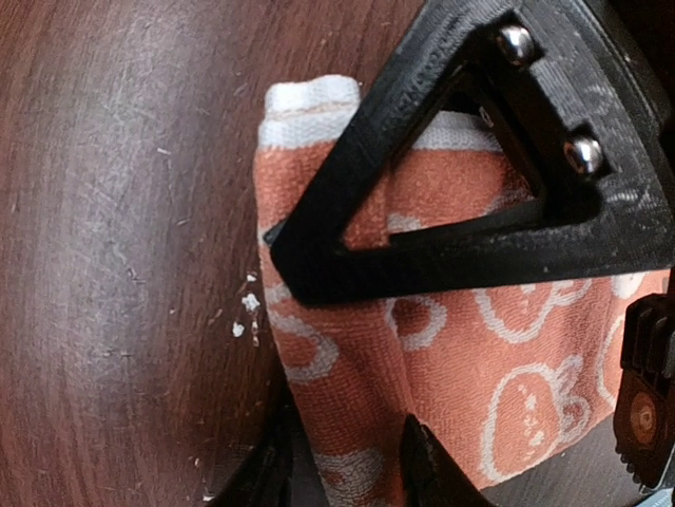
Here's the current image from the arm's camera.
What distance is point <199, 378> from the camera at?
8.6 cm
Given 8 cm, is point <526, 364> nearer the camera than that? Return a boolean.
False
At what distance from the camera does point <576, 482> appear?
16.4 cm
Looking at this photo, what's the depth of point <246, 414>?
9.1 cm
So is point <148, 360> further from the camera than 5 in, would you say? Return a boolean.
False
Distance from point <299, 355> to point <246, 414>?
3.1 cm
